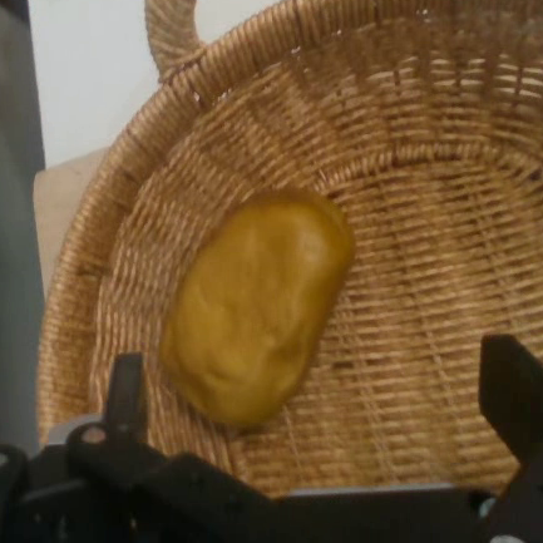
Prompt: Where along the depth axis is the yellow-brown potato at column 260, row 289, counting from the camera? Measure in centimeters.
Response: Roughly 26.8cm

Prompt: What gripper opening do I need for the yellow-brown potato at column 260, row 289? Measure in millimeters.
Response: Roughly 52mm

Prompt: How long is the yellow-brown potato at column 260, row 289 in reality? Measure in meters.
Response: Roughly 0.088m

